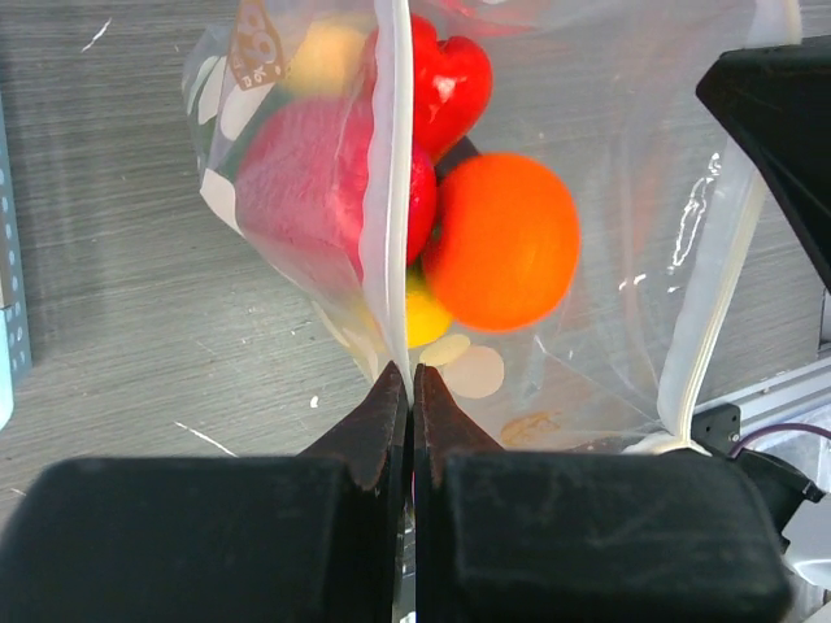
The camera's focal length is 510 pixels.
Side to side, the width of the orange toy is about 59 mm.
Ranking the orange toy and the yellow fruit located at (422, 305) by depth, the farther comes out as the yellow fruit.
